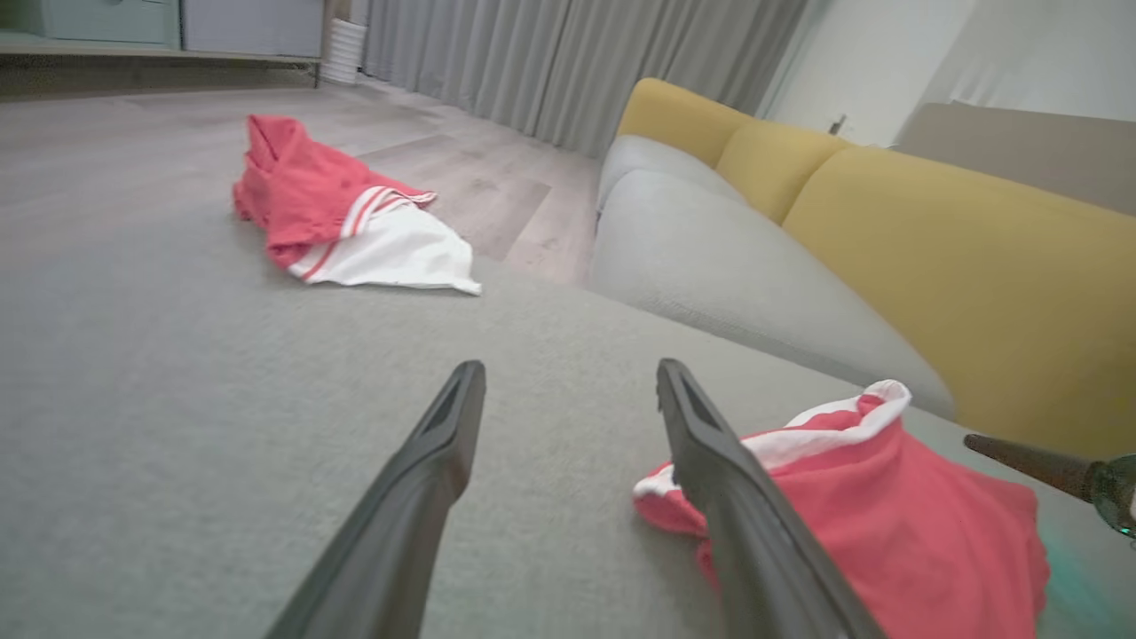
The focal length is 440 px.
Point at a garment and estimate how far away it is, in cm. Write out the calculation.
Position in the image: (352, 233)
Edges: (245, 171), (477, 294)
Size in pixels = sqrt((477 - 245)^2 + (294 - 171)^2) = 263 px
Physical size: about 19.1 cm
Depth = focal length * physical size / size in pixels = 440 * 19.1 / 263 = 32.0 cm
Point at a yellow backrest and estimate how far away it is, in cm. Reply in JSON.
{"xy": [991, 264], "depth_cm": 73.3}
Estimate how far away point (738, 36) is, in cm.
306.5
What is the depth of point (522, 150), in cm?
281.8
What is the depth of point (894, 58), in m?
1.738
